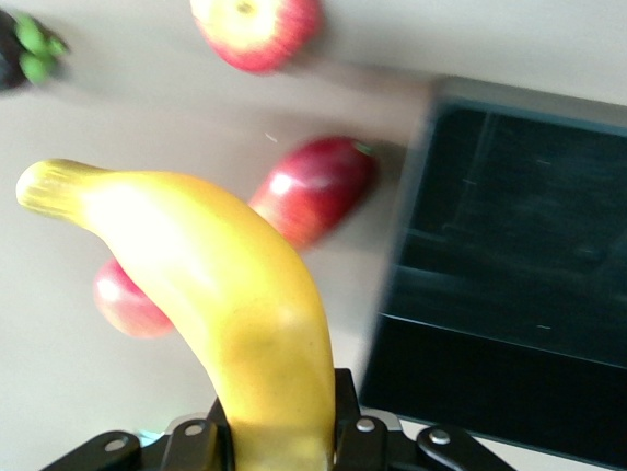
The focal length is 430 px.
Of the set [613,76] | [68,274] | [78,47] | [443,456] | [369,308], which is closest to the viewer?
[443,456]

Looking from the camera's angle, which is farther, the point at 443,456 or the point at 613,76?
the point at 613,76

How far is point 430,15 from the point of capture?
0.863 ft

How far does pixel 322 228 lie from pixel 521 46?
0.567ft

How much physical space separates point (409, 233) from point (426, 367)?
0.348 ft

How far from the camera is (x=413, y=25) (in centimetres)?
26.8

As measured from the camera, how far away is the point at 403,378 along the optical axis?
31.9 cm

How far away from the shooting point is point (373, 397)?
302 millimetres

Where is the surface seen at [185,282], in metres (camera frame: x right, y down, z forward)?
(-0.033, 0.012, 0.108)

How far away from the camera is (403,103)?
0.295 m

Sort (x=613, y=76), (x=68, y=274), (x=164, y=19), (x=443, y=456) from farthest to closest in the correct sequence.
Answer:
1. (x=68, y=274)
2. (x=164, y=19)
3. (x=613, y=76)
4. (x=443, y=456)

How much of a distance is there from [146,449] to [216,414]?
0.021 meters

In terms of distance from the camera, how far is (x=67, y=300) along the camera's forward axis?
18.89 inches

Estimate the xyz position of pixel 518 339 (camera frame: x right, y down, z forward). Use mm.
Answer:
(186, 94, 381)

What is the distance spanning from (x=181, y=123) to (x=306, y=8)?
151mm

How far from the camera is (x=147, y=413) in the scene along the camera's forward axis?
0.575 m

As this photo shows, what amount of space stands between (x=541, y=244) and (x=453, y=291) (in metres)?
0.080

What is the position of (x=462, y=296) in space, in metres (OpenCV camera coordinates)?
(0.130, 0.053, 0.368)

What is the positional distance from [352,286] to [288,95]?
0.585 feet

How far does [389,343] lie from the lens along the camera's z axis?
0.347 meters

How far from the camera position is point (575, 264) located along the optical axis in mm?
331

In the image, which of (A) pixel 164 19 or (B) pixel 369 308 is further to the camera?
(B) pixel 369 308

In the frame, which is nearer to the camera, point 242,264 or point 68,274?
point 242,264
